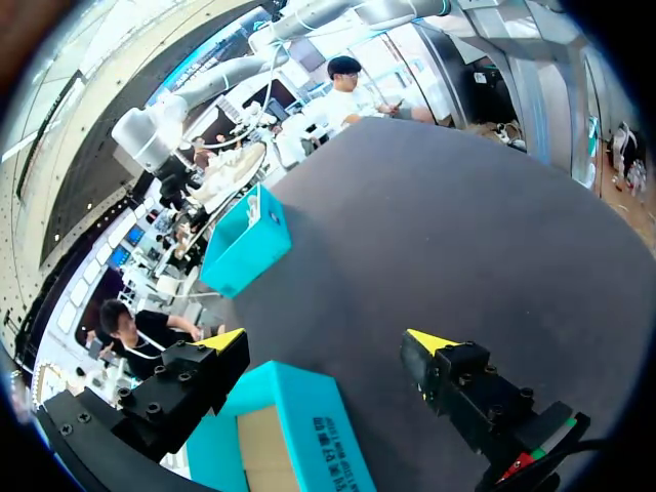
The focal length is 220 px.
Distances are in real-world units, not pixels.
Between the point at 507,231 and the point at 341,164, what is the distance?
0.658 metres

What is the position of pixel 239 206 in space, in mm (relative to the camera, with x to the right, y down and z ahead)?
(-380, -195, 885)

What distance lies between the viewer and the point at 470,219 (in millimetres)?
345

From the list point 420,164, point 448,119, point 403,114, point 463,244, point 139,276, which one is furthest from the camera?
point 139,276

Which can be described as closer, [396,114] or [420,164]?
[420,164]

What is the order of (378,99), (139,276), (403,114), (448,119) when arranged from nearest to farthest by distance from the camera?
(403,114), (378,99), (448,119), (139,276)

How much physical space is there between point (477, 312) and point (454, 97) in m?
2.061

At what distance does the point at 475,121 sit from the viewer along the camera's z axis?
1.490 metres

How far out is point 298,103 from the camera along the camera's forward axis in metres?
4.754

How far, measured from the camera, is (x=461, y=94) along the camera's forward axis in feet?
4.204

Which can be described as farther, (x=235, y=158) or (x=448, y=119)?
(x=448, y=119)

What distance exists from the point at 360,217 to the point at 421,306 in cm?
29.4

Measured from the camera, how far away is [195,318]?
163.4 cm

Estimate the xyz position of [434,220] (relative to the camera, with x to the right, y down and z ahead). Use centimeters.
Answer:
(22.0, -6.1, 40.0)

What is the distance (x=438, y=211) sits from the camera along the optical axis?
0.406m

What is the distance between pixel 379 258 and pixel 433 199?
0.603ft

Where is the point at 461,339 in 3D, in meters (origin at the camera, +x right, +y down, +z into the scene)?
(0.194, 0.127, 0.247)

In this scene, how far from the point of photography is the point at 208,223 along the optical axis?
2.080m

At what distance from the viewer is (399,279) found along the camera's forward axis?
0.377 meters

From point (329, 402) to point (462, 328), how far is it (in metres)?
0.225

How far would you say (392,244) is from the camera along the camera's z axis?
0.434 m

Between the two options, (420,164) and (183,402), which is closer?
(183,402)

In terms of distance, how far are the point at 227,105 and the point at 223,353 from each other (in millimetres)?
6271
